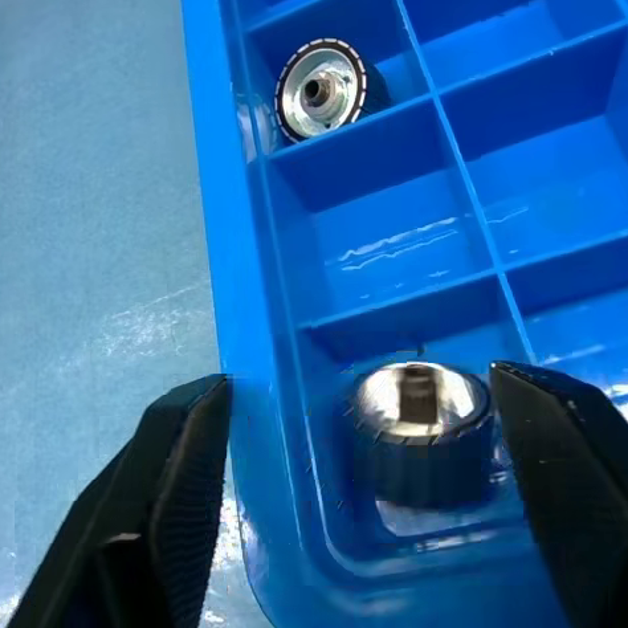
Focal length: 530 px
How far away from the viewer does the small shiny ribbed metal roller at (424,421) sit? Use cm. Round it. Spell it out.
eleven centimetres
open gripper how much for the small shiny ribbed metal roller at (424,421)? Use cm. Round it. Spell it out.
three centimetres
